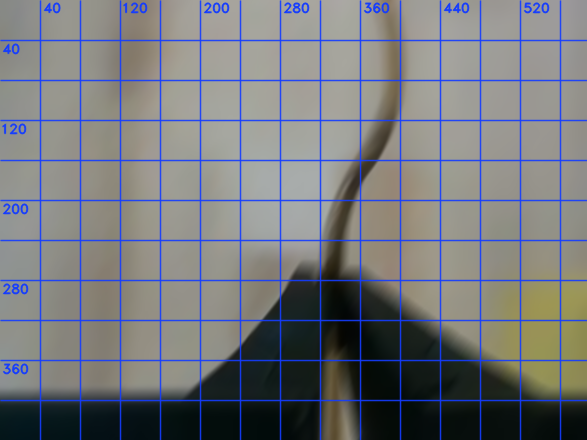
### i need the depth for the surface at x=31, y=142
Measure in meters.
0.215 m

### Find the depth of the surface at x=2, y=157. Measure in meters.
0.213 m

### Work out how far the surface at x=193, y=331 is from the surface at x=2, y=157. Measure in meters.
0.113 m

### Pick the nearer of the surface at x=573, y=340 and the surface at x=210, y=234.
the surface at x=210, y=234

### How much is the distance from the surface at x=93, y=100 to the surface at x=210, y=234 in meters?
0.080 m

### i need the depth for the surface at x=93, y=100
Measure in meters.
0.221 m

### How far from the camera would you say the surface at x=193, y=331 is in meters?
0.227 m

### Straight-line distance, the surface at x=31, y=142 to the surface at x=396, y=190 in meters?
0.170 m

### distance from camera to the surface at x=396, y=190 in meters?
0.248 m

